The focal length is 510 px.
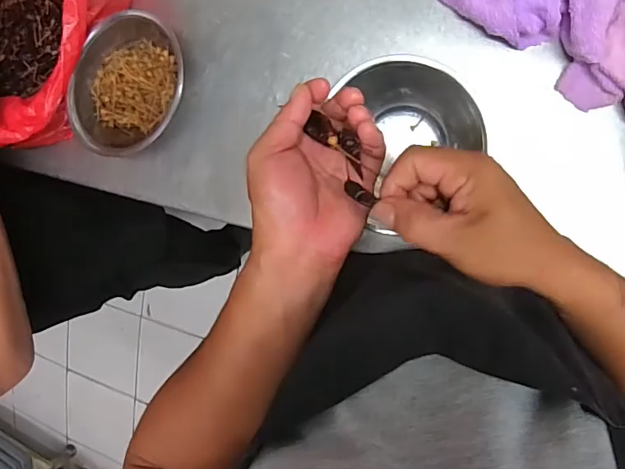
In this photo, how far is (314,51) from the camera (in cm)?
49.4

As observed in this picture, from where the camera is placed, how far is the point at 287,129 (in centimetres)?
34.4

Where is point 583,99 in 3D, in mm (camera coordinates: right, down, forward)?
(266, -133, 435)

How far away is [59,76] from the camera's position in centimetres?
47.9

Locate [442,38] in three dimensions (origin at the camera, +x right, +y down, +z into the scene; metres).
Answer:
(0.128, -0.195, 0.466)

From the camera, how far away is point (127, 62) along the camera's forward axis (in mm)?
520

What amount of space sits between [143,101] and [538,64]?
16.52 inches

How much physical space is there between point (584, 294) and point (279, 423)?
0.659 feet

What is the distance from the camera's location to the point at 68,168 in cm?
58.7

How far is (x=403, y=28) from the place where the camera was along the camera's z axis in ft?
1.549

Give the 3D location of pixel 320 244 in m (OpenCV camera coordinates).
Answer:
(0.006, 0.007, 0.339)

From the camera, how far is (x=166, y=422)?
1.162 ft

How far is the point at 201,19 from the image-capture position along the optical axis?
1.708 feet

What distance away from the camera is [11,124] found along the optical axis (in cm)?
50.0

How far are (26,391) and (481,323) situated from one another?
1.974m
